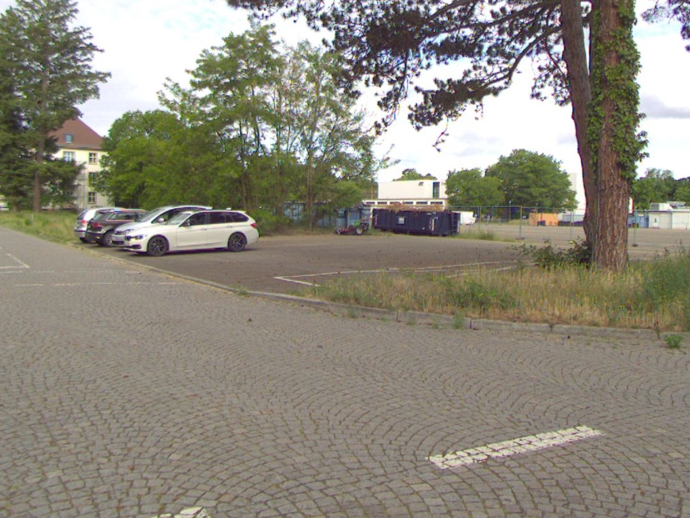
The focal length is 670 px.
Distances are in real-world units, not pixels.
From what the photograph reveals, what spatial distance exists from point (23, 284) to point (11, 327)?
4619 millimetres

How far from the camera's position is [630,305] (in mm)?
10180

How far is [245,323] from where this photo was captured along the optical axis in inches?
350

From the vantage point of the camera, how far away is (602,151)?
13052 millimetres

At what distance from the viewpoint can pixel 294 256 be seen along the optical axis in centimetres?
1925

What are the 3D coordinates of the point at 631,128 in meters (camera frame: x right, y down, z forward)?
(5.66, -2.48, 13.18)

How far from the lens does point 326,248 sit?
22.1m

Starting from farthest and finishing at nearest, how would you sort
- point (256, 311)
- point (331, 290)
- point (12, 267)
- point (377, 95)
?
1. point (377, 95)
2. point (12, 267)
3. point (331, 290)
4. point (256, 311)

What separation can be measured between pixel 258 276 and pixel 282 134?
24388 millimetres

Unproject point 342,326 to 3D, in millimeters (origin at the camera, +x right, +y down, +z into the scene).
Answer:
(-40, 848, 8817)

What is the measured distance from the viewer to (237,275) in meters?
14.6

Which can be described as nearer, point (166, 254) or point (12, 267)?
point (12, 267)

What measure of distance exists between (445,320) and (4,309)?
248 inches

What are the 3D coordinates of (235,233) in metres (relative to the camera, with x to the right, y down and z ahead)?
(-3.82, -0.87, 23.14)

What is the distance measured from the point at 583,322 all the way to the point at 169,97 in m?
26.8

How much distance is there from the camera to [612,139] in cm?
1293

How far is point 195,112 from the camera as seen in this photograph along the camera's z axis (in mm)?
29802

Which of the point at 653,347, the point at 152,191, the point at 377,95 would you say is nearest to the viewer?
the point at 653,347

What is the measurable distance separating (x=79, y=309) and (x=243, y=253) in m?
10.9

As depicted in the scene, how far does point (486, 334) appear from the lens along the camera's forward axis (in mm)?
8653

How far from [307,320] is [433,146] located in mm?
11597

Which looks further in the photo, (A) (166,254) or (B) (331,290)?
(A) (166,254)

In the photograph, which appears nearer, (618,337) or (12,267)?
(618,337)
